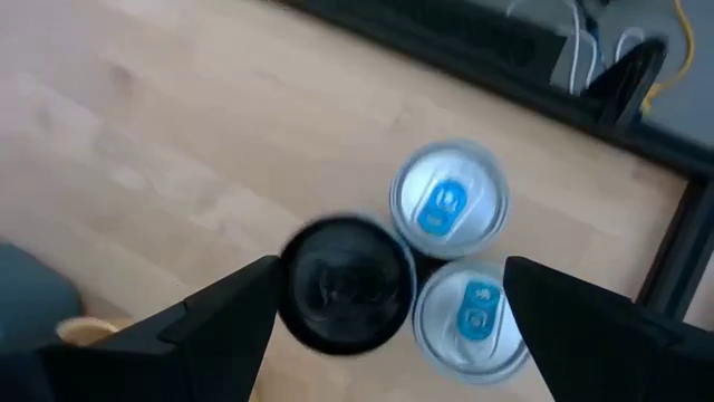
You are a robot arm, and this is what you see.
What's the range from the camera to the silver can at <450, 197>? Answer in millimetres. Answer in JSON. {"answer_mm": 156}
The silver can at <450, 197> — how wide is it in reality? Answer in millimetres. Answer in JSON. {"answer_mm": 51}
